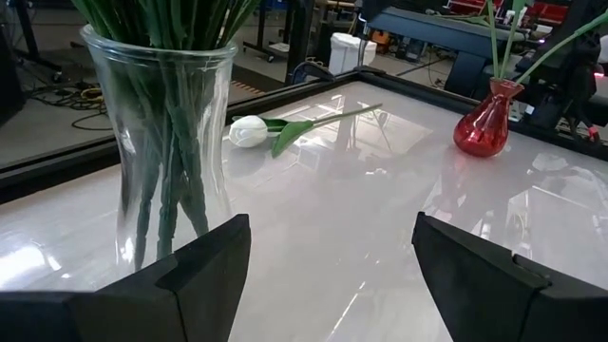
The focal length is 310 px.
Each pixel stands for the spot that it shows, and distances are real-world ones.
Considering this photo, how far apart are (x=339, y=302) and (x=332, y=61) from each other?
3.099 m

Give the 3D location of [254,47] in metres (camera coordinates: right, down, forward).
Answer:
(-0.695, -1.658, 4.044)

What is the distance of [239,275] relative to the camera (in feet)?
0.303

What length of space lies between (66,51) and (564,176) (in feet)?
11.733

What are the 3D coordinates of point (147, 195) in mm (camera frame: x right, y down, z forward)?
(-63, 8, 121)

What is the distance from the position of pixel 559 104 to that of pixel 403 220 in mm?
456

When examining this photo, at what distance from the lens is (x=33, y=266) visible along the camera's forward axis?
0.182 m

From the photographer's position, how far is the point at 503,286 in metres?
0.065

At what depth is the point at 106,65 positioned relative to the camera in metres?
0.091

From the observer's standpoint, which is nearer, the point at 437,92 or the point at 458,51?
the point at 437,92

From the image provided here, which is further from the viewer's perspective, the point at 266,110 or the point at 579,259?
the point at 266,110

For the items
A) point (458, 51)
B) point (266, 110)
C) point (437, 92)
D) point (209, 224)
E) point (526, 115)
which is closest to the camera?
point (209, 224)

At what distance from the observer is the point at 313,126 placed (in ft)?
1.400

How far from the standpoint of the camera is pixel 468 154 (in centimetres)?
43.7

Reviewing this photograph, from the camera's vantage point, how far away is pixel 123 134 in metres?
0.107

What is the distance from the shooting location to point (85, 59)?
265.8 cm

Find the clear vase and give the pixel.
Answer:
[171,142]

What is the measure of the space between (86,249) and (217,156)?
0.140 meters
